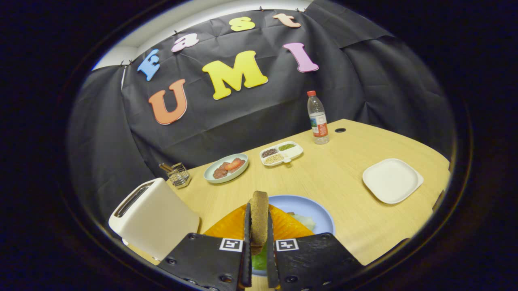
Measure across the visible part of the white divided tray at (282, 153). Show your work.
True size ≈ 17.1 cm
Endpoints: (261, 160), (301, 147)
Size in pixels = √((301 − 261)² + (160 − 147)²) = 42 px
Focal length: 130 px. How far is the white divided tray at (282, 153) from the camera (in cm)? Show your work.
Distance = focal length × true size / size in pixels = 130 × 17.1 / 42 = 52.9 cm
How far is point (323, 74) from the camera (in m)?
0.712
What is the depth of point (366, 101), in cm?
71.6
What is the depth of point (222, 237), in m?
0.070
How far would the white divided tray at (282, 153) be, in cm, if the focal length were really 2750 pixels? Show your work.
Distance = focal length × true size / size in pixels = 2750 × 17.1 / 42 = 1119.6 cm
